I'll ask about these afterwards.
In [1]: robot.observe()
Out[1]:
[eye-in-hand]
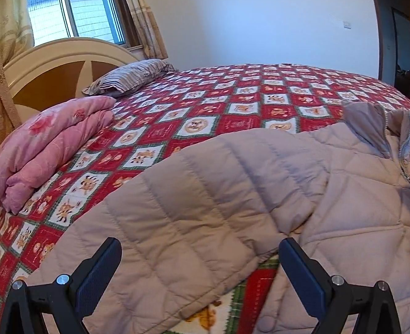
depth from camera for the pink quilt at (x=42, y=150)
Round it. 41 cm
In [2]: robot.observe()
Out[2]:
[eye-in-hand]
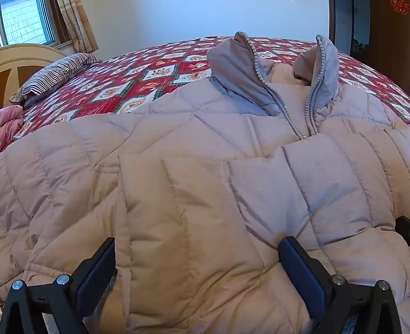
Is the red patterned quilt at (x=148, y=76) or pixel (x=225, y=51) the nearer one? pixel (x=225, y=51)
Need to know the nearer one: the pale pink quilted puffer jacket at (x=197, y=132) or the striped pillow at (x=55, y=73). the pale pink quilted puffer jacket
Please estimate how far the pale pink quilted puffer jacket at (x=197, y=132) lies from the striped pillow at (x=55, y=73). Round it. 116 cm
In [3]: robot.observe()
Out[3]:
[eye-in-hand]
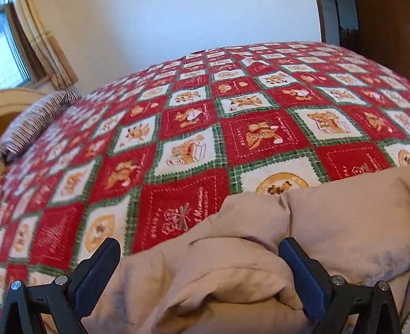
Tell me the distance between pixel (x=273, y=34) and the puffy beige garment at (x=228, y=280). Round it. 201 cm
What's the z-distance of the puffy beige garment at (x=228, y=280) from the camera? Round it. 7 cm
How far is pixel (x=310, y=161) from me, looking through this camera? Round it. 17 cm
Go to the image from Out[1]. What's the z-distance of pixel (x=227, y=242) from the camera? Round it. 18 cm
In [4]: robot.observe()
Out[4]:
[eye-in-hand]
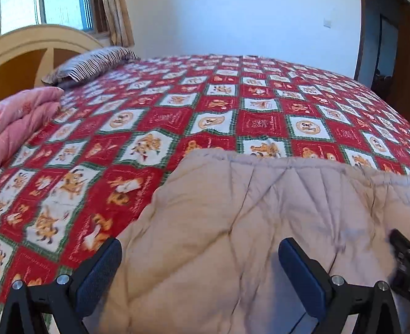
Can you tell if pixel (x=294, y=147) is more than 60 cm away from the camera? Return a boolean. false
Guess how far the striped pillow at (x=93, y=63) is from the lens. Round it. 83 cm
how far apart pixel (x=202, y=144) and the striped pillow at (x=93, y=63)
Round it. 99 cm
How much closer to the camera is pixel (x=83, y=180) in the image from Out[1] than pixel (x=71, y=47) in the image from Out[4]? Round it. 52 cm
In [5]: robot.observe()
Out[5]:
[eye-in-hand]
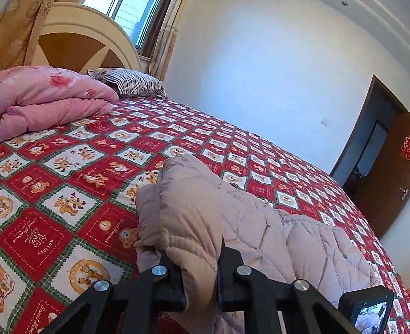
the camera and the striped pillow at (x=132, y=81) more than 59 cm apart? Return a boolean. true
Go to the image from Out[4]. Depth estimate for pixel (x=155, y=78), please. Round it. 65 cm
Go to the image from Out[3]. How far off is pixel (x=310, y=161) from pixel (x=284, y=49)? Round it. 69 cm
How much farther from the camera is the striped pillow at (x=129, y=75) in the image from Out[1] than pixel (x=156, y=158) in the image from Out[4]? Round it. 68 cm
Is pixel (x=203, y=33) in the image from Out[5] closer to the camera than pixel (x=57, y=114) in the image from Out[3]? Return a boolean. false
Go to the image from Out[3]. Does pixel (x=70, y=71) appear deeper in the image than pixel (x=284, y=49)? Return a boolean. true
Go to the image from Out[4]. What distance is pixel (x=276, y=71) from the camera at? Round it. 73 cm
